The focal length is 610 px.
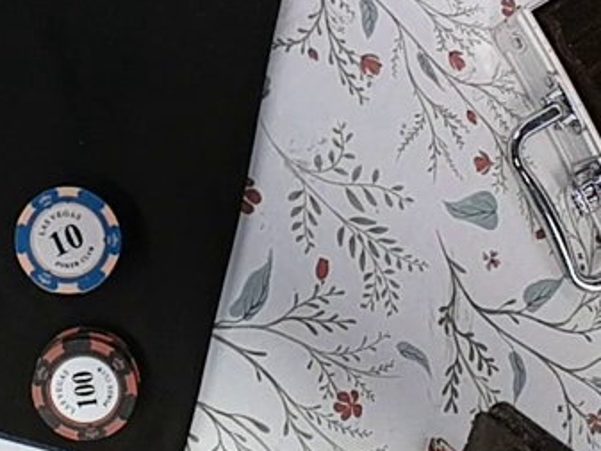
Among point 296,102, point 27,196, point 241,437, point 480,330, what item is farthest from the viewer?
point 480,330

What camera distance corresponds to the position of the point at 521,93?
32.0cm

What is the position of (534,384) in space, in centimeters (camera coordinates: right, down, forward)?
(12.4, 8.5, 30.0)

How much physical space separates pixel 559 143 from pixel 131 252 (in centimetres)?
23.3

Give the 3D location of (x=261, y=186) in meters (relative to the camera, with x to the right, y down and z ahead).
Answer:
(-0.017, -0.017, 0.262)

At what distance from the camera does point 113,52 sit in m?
0.241

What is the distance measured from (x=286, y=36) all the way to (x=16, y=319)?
173 millimetres

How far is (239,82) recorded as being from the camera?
0.255 metres

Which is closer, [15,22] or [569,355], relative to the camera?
[15,22]

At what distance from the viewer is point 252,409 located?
9.79 inches

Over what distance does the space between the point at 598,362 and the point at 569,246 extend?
74mm

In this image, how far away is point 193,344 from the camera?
236mm

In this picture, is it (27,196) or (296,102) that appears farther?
(296,102)

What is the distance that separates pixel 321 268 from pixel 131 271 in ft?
0.271

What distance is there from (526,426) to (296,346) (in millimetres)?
174

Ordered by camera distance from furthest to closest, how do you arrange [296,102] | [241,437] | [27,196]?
[296,102] → [241,437] → [27,196]

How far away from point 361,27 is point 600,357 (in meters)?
0.228

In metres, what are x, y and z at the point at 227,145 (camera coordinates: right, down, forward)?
(-0.030, -0.033, 0.250)

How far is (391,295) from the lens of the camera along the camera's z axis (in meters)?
0.277

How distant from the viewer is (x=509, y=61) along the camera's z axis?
1.046 ft

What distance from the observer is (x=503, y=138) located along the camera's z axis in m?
0.312

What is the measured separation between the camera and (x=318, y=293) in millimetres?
265
